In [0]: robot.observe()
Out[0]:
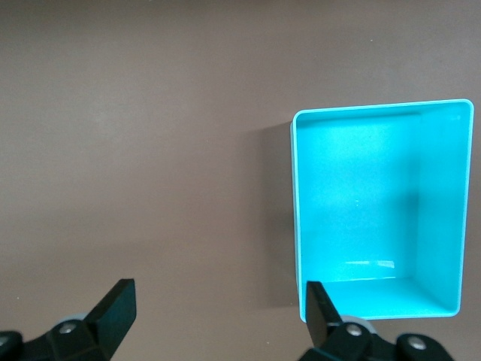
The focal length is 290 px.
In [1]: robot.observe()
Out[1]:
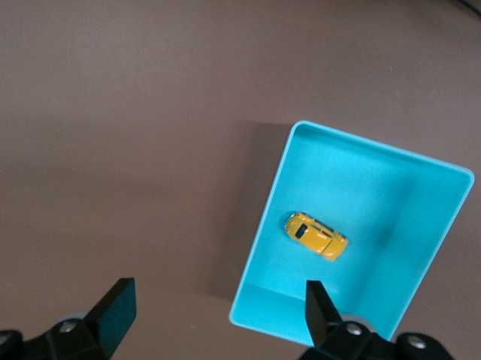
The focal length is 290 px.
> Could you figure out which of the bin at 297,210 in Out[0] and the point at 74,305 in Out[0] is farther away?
That's the point at 74,305 in Out[0].
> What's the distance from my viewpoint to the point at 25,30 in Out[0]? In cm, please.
Estimated at 47.9cm.
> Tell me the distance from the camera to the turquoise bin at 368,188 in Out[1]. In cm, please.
Approximately 47.6cm.
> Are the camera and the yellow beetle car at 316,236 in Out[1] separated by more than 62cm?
Nope
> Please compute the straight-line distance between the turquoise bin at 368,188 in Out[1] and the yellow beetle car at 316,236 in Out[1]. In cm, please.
Roughly 11.8cm in a straight line.
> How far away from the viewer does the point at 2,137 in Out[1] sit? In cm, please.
The depth is 49.8cm.
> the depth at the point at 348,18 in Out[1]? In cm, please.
41.9cm from the camera.
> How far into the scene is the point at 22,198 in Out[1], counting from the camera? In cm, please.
It's 52.5cm away.
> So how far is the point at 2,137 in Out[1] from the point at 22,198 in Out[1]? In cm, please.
Just about 11.4cm.
